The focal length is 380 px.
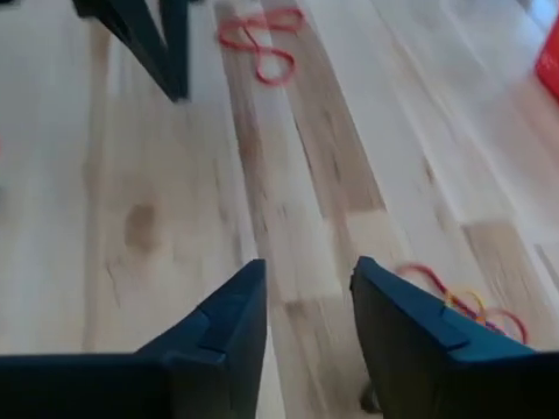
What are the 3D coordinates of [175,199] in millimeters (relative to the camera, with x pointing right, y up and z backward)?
(-64, 6, -234)

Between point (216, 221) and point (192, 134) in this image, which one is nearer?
point (216, 221)

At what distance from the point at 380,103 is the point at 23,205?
0.254 metres

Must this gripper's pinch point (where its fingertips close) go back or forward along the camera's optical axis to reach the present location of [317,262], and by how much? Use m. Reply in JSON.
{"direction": "forward", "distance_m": 0.112}

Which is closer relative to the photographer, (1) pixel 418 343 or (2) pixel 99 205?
(1) pixel 418 343

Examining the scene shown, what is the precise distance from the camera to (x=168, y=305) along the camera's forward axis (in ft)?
0.659

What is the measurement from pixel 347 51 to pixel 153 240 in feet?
0.742

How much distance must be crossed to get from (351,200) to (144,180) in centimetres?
13.2

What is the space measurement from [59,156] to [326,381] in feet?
0.691

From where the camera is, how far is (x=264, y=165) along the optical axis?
253 mm

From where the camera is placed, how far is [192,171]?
0.806 ft

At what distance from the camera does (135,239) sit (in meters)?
0.218

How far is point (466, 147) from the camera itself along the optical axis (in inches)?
10.99

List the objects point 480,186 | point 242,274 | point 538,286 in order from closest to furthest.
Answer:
1. point 242,274
2. point 538,286
3. point 480,186

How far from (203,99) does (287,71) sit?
0.238 ft

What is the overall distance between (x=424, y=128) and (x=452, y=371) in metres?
0.259

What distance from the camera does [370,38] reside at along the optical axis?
335mm

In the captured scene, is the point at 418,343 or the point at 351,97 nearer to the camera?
the point at 418,343

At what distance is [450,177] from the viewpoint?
0.865 feet

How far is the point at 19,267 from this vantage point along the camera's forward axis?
0.667ft

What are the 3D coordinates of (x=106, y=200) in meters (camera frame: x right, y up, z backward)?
(-0.105, 0.005, -0.229)

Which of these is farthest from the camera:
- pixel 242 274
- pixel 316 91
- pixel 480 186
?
pixel 316 91

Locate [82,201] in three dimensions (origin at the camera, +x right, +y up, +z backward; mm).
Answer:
(-119, 5, -227)

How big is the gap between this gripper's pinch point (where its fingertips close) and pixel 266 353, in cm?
10.2

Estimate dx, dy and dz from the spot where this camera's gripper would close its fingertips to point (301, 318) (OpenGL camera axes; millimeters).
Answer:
(1, -40, -95)

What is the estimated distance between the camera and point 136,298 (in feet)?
0.659

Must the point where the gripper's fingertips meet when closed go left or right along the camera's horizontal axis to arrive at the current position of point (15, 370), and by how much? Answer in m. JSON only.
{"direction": "left", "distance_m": 0.034}
